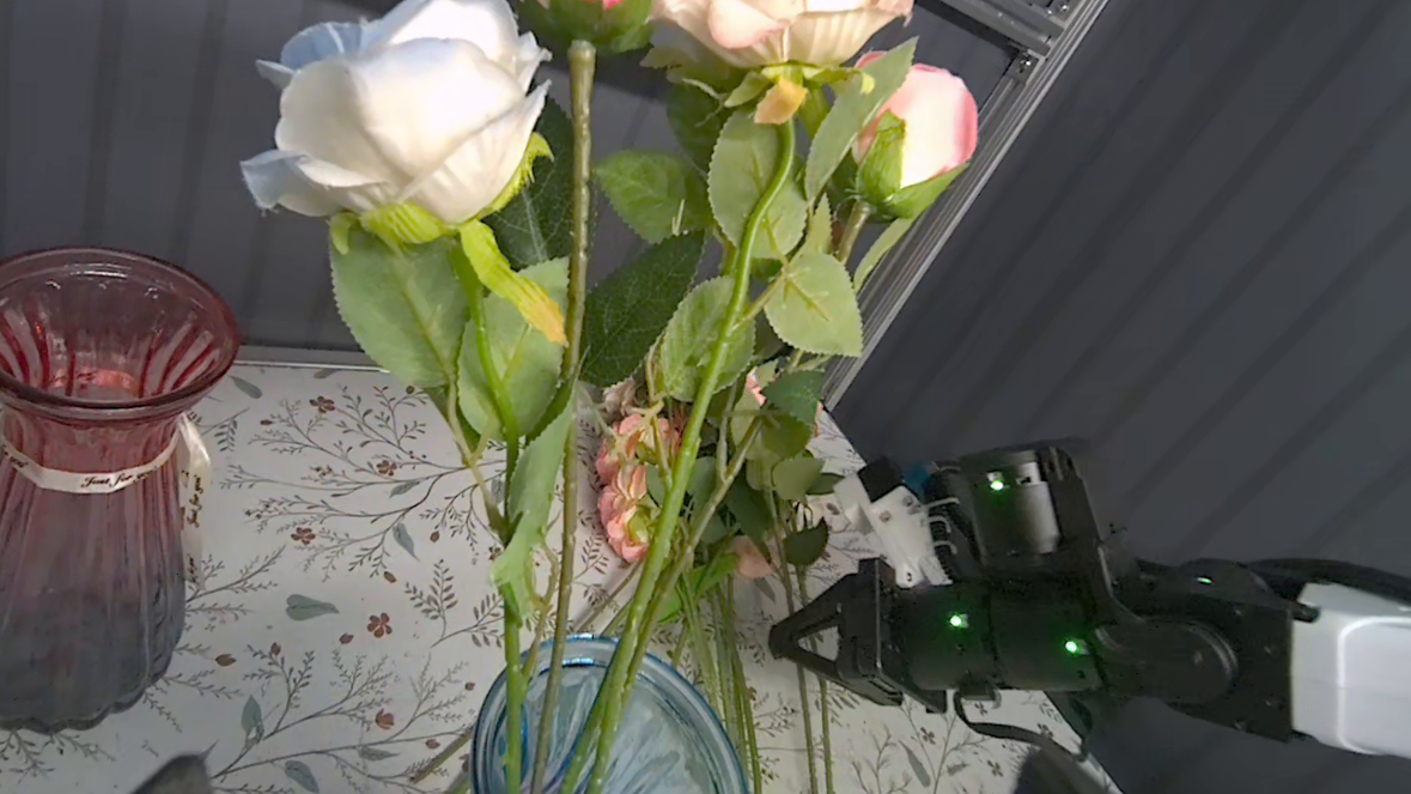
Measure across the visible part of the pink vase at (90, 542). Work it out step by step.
True size ≈ 22.1 cm
Edge pixels: (87, 724), (96, 248)
Size in the image = √((96 − 87)² + (724 − 248)²) = 476 px
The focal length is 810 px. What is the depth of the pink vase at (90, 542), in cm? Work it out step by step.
Distance = focal length × true size ÷ size in the image = 810 × 22.1 ÷ 476 = 37.6 cm
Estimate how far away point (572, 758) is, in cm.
29.6
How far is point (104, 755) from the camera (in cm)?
40.7
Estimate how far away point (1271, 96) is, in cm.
69.5
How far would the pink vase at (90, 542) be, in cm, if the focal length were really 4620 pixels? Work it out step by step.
Distance = focal length × true size ÷ size in the image = 4620 × 22.1 ÷ 476 = 214.5 cm
